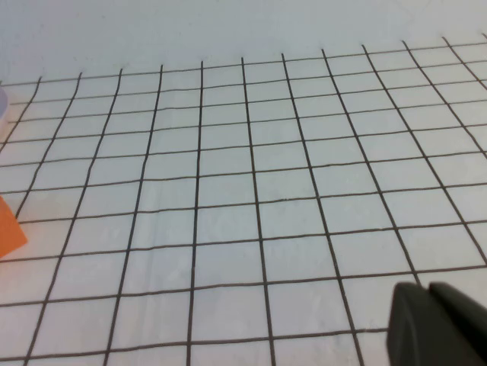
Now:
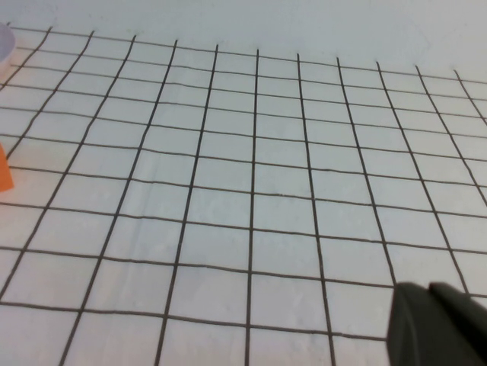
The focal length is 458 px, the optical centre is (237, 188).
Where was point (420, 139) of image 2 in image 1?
[417, 115]
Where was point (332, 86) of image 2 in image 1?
[321, 79]
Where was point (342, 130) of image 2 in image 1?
[338, 122]
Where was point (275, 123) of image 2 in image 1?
[270, 128]
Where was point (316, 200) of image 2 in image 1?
[321, 198]
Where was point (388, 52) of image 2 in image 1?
[372, 33]
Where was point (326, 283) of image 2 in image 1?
[343, 280]
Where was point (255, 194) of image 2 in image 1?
[259, 203]
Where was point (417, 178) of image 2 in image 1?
[420, 155]
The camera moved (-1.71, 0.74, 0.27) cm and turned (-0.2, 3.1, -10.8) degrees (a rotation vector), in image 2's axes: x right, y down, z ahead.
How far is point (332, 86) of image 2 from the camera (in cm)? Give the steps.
Match in image 1: (321, 79)
Lens distortion: small
Corrected for the turn = (321, 79) rotated by (0.2, -3.1, 10.8) degrees = (315, 94)
Parallax in x = 315 − 332 = -17 px
Pixels from centre = 315 − 237 = 78 px
Depth = (focal length × move right − pixels from centre × move ahead) / parallax = (458 × (-1.71) − 78 × 0.27) / (-17) = (-783.18 − 21.06) / (-17) = -804.24 / (-17) = 47.3 cm
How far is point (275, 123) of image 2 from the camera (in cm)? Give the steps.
Match in image 1: (270, 128)
Lens distortion: small
Corrected for the turn = (270, 128) rotated by (0.2, -3.1, 10.8) degrees = (256, 131)
Parallax in x = 256 − 275 = -19 px
Pixels from centre = 256 − 237 = 19 px
Depth = (focal length × move right − pixels from centre × move ahead) / parallax = (458 × (-1.71) − 19 × 0.27) / (-19) = (-783.18 − 5.13) / (-19) = -788.31 / (-19) = 41.5 cm
